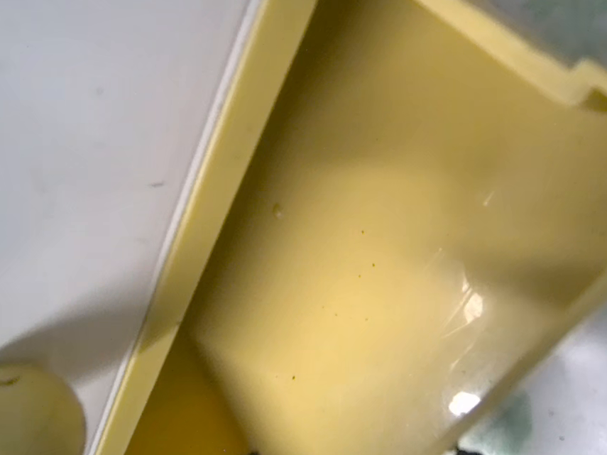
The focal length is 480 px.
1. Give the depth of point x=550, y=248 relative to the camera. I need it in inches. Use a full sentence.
The z-distance from the camera to point x=550, y=248 is 4.5 inches.
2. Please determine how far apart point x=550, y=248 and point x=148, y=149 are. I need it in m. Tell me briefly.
Straight-line distance, point x=550, y=248 to point x=148, y=149: 0.095 metres.
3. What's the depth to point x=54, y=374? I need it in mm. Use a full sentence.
Along the camera's viewing axis, point x=54, y=374 is 105 millimetres out.
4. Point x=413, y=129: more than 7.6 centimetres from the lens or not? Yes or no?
yes
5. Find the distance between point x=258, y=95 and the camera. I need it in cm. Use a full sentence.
From the lens, point x=258, y=95 is about 8.5 centimetres away.
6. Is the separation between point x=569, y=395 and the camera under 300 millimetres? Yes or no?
yes
